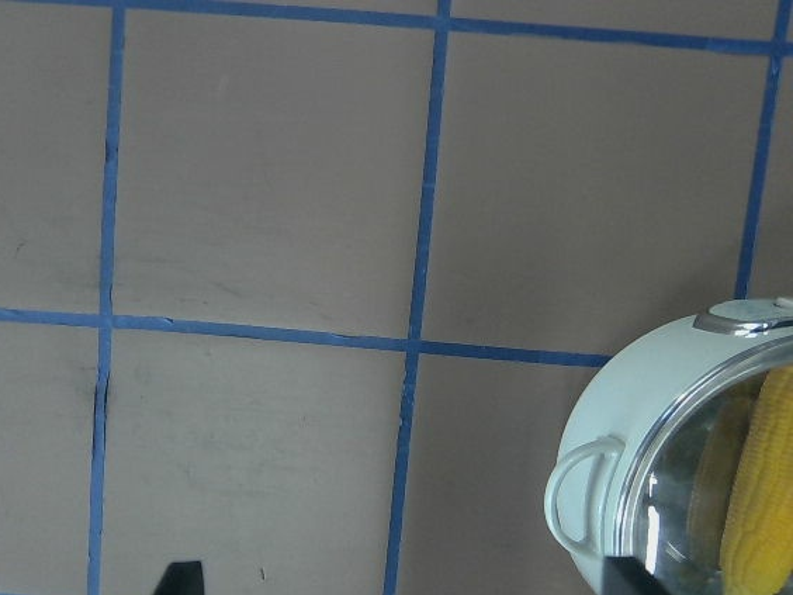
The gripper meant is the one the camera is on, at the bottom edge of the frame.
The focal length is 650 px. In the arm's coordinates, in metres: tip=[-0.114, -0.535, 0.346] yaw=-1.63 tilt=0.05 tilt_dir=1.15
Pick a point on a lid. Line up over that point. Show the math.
Lid: at (706, 493)
Going straight down, the gripper lands at: (382, 373)
Gap right in the picture ≈ 0.236 m
Gap up in the picture ≈ -0.086 m
Picture right, in the arm's axes = (cos(yaw), sin(yaw)) = (cos(-1.63), sin(-1.63)) = (-0.059, -0.998)
Picture up, in the arm's axes = (-sin(yaw), cos(yaw)) = (0.998, -0.059)
Move = gap right · picture right + gap up · picture up = 0.236 · (-0.059, -0.998) + (-0.086) · (0.998, -0.059) = (-0.100, -0.230) m
Target = tip + move = (-0.114, -0.535) + (-0.100, -0.230) = (-0.214, -0.765) m
Length of the move = √((-0.100)² + (-0.230)²) = 0.251 m
Lined up to begin with (within 0.02 m)? 0.251 ≥ 0.02, so no
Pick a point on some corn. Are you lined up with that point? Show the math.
Corn: at (757, 542)
Going straight down, the gripper lands at: (382, 373)
Gap right in the picture ≈ 0.239 m
Gap up in the picture ≈ -0.100 m
Picture right, in the arm's axes = (cos(yaw), sin(yaw)) = (cos(-1.63), sin(-1.63)) = (-0.059, -0.998)
Picture up, in the arm's axes = (-sin(yaw), cos(yaw)) = (0.998, -0.059)
Move = gap right · picture right + gap up · picture up = 0.239 · (-0.059, -0.998) + (-0.100) · (0.998, -0.059) = (-0.114, -0.233) m
Target = tip + move = (-0.114, -0.535) + (-0.114, -0.233) = (-0.228, -0.768) m
Length of the move = √((-0.114)² + (-0.233)²) = 0.259 m
Lined up (within 0.02 m)? 0.259 ≥ 0.02, so no
